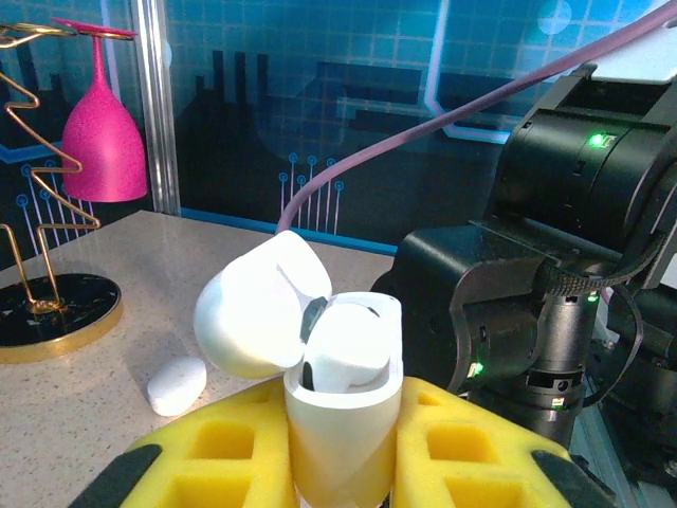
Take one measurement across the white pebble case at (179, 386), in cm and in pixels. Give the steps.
Actual size ≈ 4.3 cm
Edge pixels: (160, 369), (195, 400)
Apparent size = √((195 - 160)² + (400 - 369)²) = 47 px
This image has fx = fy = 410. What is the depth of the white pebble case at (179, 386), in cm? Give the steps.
Distance from the camera = focal length × actual size / apparent size = 410 × 4.3 / 47 = 37.5 cm
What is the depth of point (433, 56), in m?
0.630
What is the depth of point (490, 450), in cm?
6.3
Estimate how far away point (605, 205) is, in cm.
16.9
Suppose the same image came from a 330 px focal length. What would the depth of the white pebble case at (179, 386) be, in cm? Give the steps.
Distance from the camera = focal length × actual size / apparent size = 330 × 4.3 / 47 = 30.2 cm
